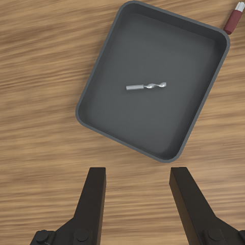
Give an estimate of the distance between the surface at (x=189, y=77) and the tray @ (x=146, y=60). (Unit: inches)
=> approx. 3.1 inches
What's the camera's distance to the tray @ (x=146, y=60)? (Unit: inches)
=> approx. 13.4 inches
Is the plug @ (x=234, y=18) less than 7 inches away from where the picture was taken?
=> no
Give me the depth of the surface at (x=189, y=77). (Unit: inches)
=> approx. 12.9 inches
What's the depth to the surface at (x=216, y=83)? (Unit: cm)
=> approx. 32.4 centimeters
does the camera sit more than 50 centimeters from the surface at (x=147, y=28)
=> no
